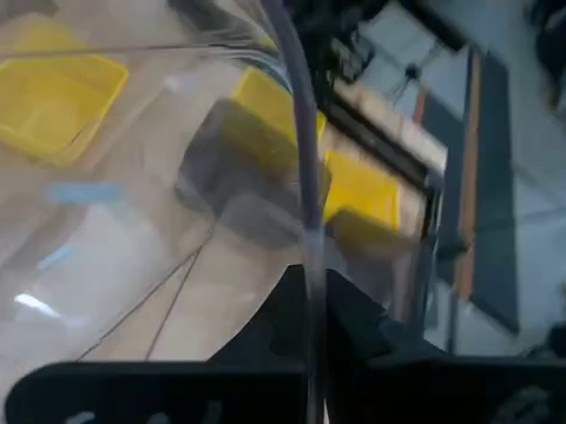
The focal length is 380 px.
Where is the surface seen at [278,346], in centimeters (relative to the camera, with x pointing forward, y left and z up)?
(6.1, 0.1, -2.2)

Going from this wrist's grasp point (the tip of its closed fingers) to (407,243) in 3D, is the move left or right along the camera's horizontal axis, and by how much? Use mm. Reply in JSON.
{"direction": "right", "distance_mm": 190}

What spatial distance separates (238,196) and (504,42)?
4702 millimetres

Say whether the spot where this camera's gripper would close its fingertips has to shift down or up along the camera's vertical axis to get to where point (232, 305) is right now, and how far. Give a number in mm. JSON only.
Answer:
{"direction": "down", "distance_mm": 101}

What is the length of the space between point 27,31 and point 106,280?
0.352 meters

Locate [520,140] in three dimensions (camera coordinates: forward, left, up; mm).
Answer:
(3268, -2023, 607)

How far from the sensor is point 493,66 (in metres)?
3.665

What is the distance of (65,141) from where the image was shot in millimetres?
457

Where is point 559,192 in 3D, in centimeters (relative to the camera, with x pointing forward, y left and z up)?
(323.8, -233.5, 16.3)

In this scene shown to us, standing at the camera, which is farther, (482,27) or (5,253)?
(482,27)

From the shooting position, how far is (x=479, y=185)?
2610 millimetres

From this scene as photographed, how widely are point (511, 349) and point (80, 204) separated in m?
2.337

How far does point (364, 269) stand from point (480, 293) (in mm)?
1915

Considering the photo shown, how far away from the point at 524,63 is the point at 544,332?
319.1 cm

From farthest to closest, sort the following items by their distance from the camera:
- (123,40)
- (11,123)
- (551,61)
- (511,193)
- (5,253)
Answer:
1. (551,61)
2. (511,193)
3. (123,40)
4. (11,123)
5. (5,253)

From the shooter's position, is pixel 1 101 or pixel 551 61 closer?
pixel 1 101

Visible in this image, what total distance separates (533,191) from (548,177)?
418mm

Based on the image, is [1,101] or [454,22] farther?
[454,22]

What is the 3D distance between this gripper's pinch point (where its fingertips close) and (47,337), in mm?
378

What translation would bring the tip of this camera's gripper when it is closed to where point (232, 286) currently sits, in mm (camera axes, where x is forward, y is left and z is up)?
(388, 74, -79)

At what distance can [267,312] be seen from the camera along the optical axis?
0.243 feet

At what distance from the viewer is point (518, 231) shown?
2636 mm

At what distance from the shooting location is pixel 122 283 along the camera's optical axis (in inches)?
16.77

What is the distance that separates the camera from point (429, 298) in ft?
2.011

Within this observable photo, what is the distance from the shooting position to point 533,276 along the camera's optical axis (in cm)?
251.5

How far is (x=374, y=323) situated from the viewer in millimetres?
71

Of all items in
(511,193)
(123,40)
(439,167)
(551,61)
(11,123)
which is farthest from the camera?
(551,61)
